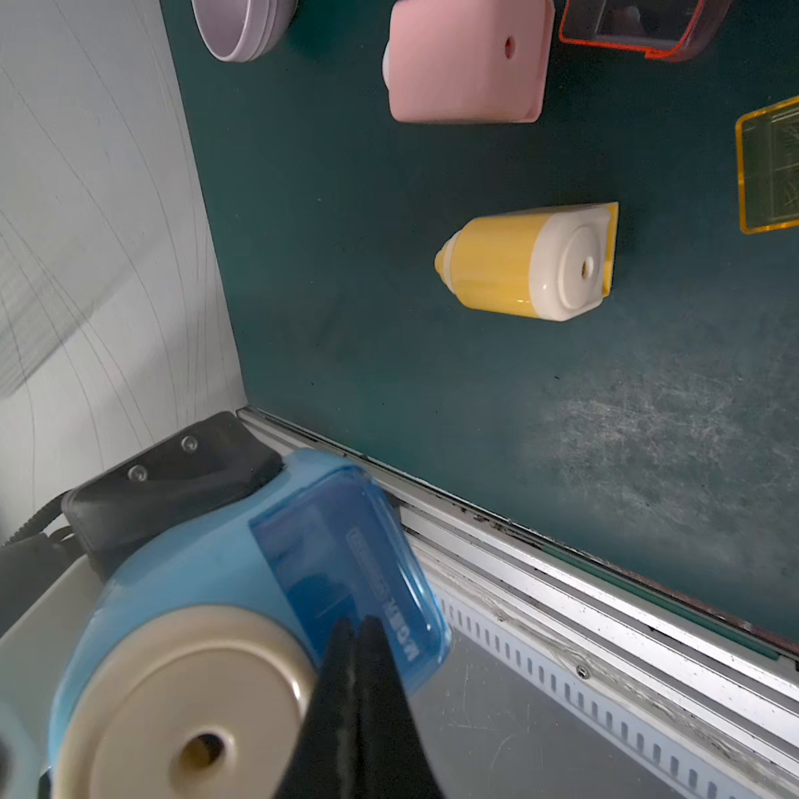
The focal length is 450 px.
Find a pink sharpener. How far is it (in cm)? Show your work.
Position in the image: (466, 54)
Edges: (383, 61), (546, 61)
Span in pixels = 546 - 383 = 163 px
Real span: about 8.4 cm
Distance = focal length * real span / span in pixels = 450 * 8.4 / 163 = 23.2 cm
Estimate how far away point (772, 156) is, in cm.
19.5
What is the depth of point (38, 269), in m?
0.57
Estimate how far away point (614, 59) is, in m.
0.23
